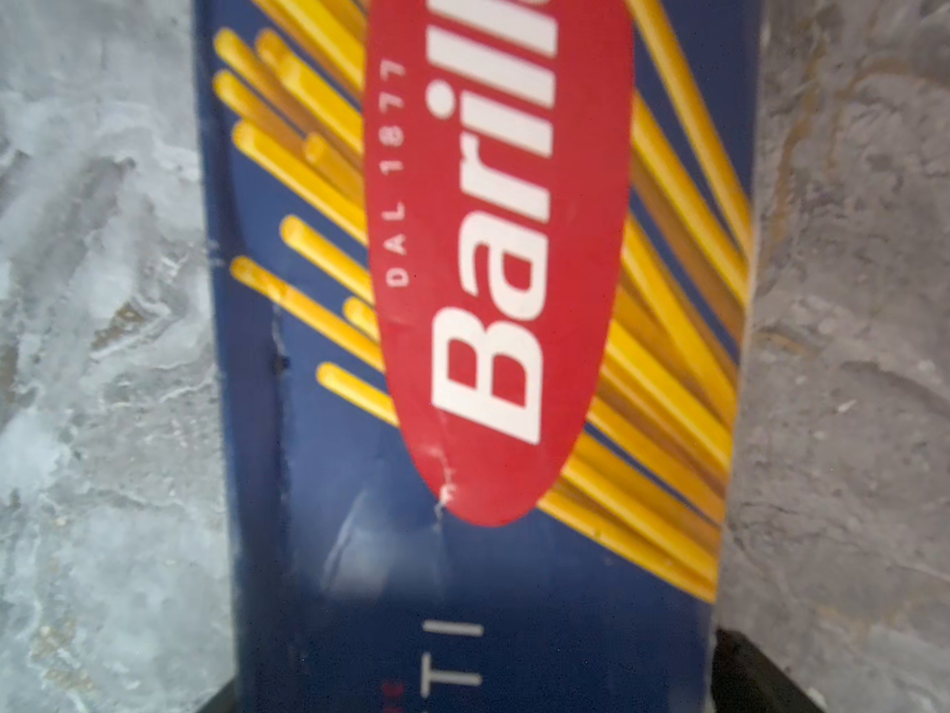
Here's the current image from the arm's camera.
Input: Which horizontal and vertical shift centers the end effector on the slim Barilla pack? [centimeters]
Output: left by 0.5cm, up by 8.7cm
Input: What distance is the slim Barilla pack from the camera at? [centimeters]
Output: 5.8cm
